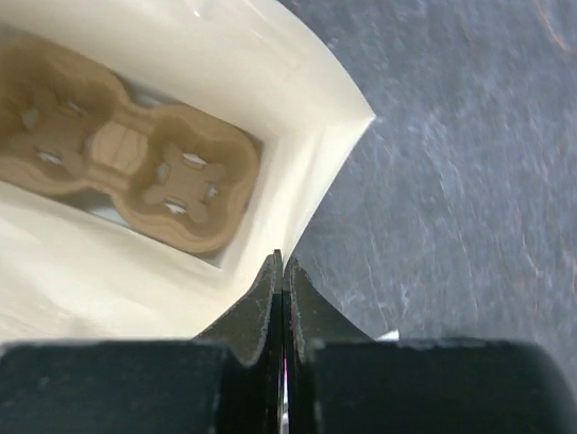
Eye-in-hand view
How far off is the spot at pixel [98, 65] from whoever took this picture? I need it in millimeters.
about 272 millimeters

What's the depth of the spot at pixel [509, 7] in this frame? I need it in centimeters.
about 47.9 centimeters

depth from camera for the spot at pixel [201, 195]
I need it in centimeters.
about 31.9 centimeters

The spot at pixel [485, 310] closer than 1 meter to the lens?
yes

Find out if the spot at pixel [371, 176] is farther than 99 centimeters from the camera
no

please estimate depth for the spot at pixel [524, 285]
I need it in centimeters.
about 50.3 centimeters

